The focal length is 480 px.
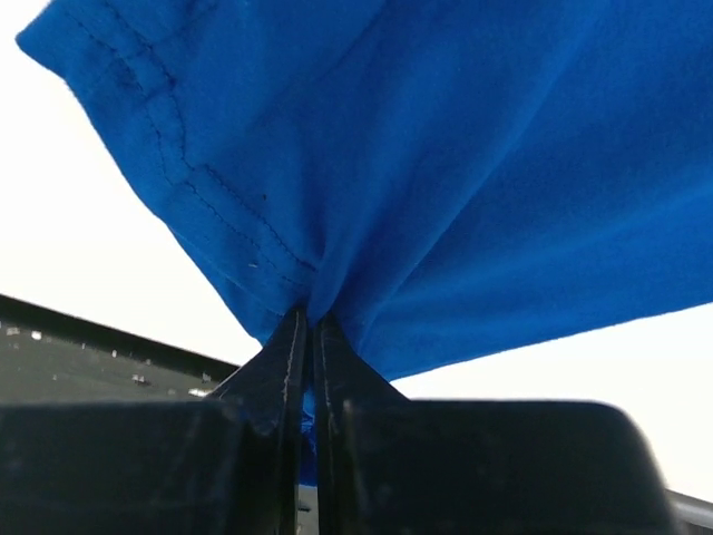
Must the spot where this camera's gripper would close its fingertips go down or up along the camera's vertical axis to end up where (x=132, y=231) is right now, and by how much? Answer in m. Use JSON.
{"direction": "up", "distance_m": 0.027}

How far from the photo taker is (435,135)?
0.379ft

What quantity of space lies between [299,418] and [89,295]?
94 millimetres

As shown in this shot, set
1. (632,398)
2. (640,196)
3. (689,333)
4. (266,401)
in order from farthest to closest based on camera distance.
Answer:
1. (632,398)
2. (689,333)
3. (640,196)
4. (266,401)

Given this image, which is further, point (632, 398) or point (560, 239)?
point (632, 398)

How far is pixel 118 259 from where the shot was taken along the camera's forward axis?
0.429 ft

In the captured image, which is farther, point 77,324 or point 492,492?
point 77,324

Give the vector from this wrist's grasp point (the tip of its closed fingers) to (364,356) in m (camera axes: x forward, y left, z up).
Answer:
(0.007, -0.017, -0.011)

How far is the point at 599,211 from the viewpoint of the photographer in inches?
5.09

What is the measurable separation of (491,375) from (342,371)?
3.81 inches

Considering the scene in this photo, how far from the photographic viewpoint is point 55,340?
0.145 m

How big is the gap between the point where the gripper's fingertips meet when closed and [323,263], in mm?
29

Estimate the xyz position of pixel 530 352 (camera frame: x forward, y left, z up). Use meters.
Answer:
(0.170, -0.060, -0.029)

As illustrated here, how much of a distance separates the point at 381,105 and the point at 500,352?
0.094m

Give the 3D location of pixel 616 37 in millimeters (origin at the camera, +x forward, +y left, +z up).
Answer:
(109, -57, 50)

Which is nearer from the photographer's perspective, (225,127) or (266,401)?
(266,401)

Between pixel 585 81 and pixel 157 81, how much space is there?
9.7 cm

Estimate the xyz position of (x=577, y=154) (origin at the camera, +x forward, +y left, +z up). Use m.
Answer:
(0.124, -0.055, 0.028)

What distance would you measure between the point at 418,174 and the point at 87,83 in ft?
0.255

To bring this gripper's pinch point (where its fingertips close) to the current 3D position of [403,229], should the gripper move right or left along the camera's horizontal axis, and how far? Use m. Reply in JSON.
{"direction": "right", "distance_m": 0.026}

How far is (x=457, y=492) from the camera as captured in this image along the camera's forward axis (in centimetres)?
3.1

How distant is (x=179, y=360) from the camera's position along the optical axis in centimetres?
15.8

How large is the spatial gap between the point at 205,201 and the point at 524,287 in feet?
0.309

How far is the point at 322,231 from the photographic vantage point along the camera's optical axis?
12.5cm

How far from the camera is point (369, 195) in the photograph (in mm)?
120

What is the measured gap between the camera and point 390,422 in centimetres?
3.3

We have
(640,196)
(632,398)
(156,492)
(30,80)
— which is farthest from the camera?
(632,398)
